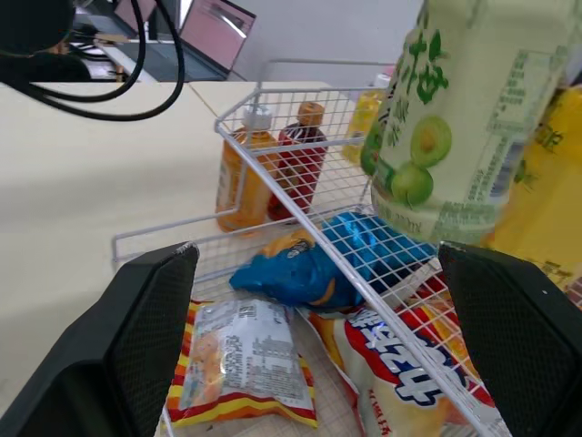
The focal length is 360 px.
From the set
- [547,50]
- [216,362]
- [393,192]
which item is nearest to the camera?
[547,50]

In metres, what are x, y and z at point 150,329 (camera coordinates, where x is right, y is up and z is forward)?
(-0.027, -0.021, 0.068)

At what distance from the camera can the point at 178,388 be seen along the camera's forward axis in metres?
0.25

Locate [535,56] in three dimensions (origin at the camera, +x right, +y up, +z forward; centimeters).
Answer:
(9.1, 6.1, 13.1)

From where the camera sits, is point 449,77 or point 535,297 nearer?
point 535,297

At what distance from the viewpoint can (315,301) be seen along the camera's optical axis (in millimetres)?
303

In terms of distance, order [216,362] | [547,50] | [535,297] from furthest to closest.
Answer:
[216,362]
[547,50]
[535,297]

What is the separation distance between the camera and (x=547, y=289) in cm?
6.8

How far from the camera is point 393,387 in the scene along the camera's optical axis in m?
0.24

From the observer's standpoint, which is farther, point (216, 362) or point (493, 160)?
point (216, 362)

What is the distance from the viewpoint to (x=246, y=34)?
102.0cm

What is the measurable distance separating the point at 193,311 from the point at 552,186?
28.2 cm

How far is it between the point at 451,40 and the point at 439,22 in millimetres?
10

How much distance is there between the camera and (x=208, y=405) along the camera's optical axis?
24.1 cm

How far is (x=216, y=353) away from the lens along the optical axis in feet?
0.88

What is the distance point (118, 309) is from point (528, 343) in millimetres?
75

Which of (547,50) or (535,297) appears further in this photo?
(547,50)

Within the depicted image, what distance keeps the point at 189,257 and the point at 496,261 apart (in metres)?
0.07

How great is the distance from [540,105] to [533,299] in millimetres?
110

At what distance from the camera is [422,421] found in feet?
0.76

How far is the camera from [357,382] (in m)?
0.27

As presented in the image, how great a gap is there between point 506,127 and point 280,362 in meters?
0.22

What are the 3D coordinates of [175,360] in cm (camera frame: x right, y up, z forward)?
(-2.7, -3.3, 8.4)
